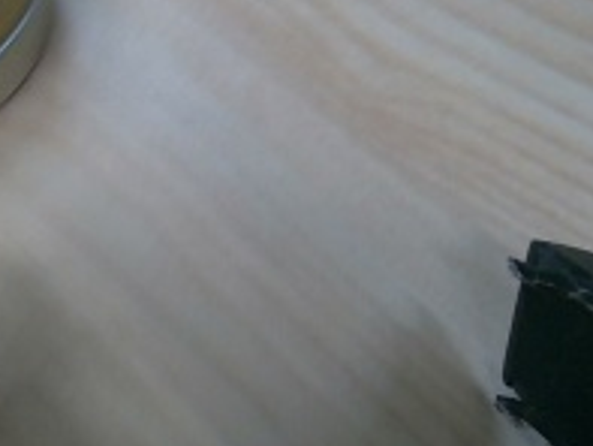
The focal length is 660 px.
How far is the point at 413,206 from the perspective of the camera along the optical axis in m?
0.127

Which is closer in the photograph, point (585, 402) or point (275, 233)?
point (585, 402)

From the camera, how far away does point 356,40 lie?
140mm

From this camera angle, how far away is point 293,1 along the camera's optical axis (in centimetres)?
14.1

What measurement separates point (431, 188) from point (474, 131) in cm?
1.6

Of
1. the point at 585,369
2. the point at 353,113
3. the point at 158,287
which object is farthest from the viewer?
the point at 353,113

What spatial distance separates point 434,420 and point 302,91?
0.065m

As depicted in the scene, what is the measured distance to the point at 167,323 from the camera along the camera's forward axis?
0.358 ft

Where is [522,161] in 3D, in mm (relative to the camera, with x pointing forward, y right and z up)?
(134, 42, 12)

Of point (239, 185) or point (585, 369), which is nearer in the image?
point (585, 369)

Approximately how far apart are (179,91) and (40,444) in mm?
70

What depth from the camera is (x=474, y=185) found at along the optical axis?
0.428ft

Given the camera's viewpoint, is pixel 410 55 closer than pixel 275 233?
No

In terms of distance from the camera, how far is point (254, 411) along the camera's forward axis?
0.106 metres

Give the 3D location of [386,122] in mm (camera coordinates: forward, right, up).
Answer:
(133, 17, 19)

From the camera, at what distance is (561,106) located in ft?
0.463

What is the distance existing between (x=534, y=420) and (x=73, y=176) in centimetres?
8.4

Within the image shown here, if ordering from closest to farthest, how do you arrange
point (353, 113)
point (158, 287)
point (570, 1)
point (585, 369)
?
point (585, 369) → point (158, 287) → point (353, 113) → point (570, 1)

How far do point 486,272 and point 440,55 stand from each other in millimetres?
47

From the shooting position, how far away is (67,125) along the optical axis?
0.395 feet

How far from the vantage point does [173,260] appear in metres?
0.114

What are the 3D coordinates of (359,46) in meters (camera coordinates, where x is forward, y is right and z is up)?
(0.139, 0.012, 0.036)
